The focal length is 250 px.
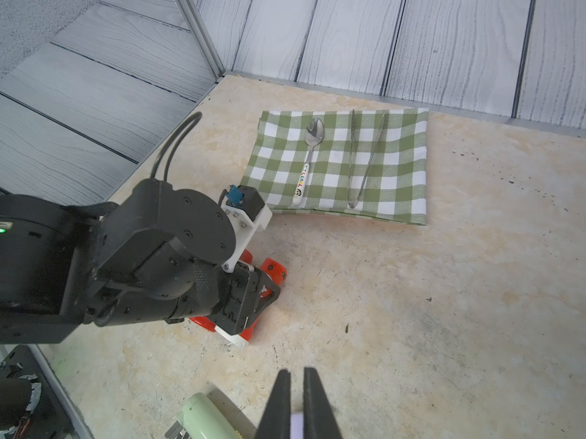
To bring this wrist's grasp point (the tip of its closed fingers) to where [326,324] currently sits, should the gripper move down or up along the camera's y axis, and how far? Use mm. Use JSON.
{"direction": "down", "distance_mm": 74}

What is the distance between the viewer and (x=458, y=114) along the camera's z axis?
432 mm

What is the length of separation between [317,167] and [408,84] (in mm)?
233

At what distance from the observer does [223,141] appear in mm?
559

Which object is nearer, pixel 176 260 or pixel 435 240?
pixel 176 260

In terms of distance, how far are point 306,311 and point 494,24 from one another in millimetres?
459

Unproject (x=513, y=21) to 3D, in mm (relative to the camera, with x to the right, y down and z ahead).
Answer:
(299, -249, 342)

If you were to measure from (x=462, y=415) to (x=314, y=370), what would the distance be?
0.265m

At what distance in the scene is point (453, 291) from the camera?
299 mm

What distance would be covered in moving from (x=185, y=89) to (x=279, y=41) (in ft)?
0.941

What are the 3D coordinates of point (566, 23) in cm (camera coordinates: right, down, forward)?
(34.2, -22.8, 31.4)

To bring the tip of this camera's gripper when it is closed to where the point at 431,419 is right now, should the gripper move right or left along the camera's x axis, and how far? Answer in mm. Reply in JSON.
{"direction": "right", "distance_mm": 144}

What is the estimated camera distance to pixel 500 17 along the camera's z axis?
0.348 m

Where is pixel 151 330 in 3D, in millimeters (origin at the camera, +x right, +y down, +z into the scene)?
(-221, 162, 381)

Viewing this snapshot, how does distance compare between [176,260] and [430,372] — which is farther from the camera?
[430,372]

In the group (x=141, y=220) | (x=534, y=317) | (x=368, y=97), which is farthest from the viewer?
(x=368, y=97)

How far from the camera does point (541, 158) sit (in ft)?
1.161

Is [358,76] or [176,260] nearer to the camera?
[176,260]

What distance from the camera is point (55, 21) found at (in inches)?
18.86

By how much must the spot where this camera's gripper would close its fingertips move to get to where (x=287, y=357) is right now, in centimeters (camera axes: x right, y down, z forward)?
(-1.0, 11.2, 21.9)

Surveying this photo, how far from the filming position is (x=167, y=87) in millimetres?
652

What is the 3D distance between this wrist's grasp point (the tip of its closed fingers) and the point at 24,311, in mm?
162

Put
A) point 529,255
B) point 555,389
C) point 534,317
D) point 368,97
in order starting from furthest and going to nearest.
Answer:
point 368,97, point 529,255, point 534,317, point 555,389

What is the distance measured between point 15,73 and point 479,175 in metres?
0.793

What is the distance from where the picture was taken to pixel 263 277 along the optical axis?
0.900 ft

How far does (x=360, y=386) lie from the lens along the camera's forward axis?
275mm

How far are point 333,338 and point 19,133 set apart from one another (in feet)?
2.167
